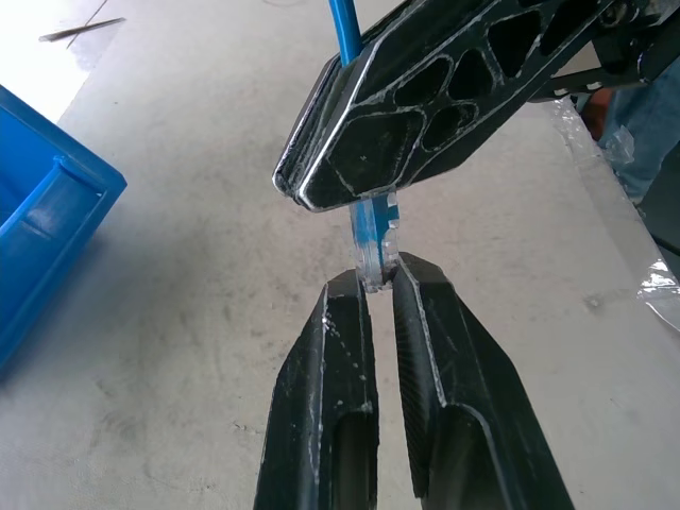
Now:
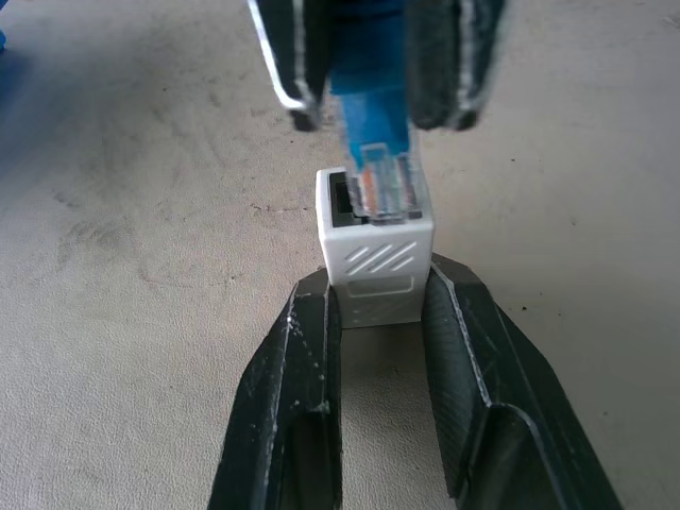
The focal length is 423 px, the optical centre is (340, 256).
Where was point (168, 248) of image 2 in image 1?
[168, 449]
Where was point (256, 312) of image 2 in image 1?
out of view
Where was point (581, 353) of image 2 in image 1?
out of view
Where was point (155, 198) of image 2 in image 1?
[167, 400]
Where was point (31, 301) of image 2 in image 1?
[65, 476]
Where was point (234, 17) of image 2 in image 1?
[257, 231]
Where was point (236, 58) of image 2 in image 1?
[251, 275]
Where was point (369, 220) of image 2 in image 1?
moved
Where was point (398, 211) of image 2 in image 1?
moved
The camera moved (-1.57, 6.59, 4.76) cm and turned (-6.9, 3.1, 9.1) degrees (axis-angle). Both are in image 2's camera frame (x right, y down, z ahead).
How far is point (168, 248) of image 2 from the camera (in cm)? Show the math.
Same point in image 1: (168, 449)
Lens distortion: small
With the camera's turn undone = (168, 449) rotated by (6.9, -3.1, -9.1) degrees = (178, 419)
Disparity in y = 419 - 248 = 171 px
Pixels from centre = 419 - 256 = 163 px
Depth = (focal length · move down - pixels from centre · move ahead) / disparity = (423 · 6.59 - 163 · 4.76) / 171 = (2787.57 - 775.88) / 171 = 2011.69 / 171 = 11.8 cm
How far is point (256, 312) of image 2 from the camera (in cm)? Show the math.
Same point in image 1: out of view, so can't triangulate
Estimated depth ≈ 10.2 cm
